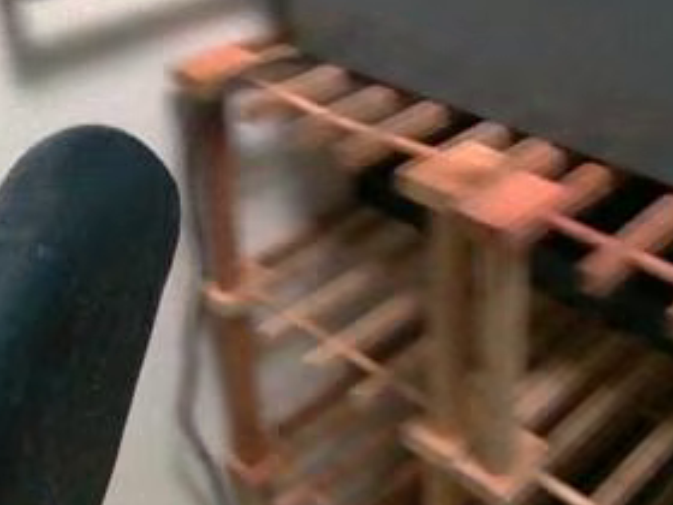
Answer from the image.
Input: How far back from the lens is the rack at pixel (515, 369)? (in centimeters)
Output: Depth: 53.6 centimeters.
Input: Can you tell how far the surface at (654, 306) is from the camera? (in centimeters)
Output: The camera is 45.3 centimeters from the surface at (654, 306).
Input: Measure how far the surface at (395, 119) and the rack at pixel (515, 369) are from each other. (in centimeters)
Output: I get 15.5 centimeters.
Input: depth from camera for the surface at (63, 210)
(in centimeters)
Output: 8.2 centimeters or so.
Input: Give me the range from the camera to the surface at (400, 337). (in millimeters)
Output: I'd estimate 703 millimeters.
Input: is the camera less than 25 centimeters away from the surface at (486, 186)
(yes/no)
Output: no
